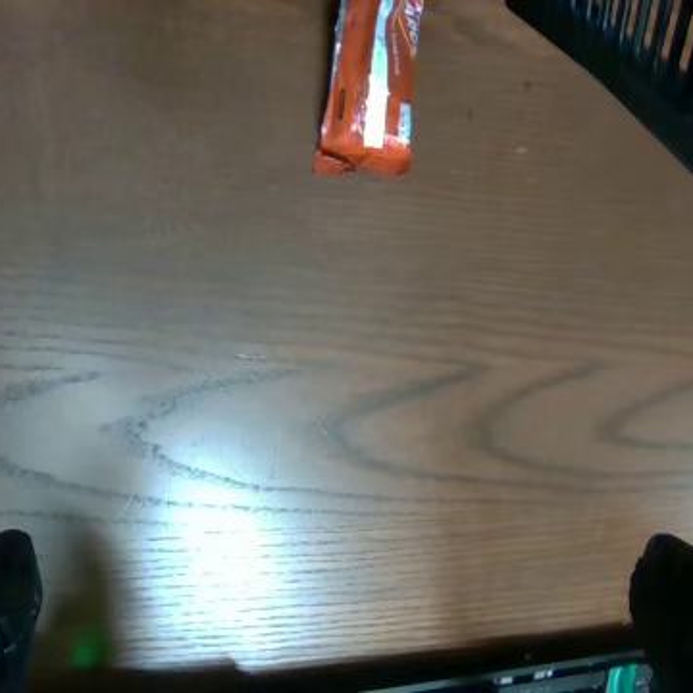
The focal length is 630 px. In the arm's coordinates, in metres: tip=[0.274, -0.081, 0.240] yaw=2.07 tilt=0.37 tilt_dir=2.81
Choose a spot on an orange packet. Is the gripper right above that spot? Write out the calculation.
Orange packet: pixel (368, 116)
Spot straight below the gripper: (198, 313)
Error right in the image ≈ 0.083 m
Error up in the image ≈ 0.100 m
Image right, in the arm's axes = (cos(yaw), sin(yaw)) = (cos(2.07), sin(2.07)) = (-0.479, 0.878)
Image up, in the arm's axes = (-sin(yaw), cos(yaw)) = (-0.878, -0.479)
Move = error right × image right + error up × image up = 0.083 × (-0.479, 0.878) + 0.100 × (-0.878, -0.479) = (-0.128, 0.025) m
New position = tip + move = (0.274, -0.081) + (-0.128, 0.025) = (0.146, -0.056) m
Length of the move = √((-0.128)² + 0.025²) = 0.130 m
Lined up (within 0.02 m)? 0.130 ≥ 0.02, so no
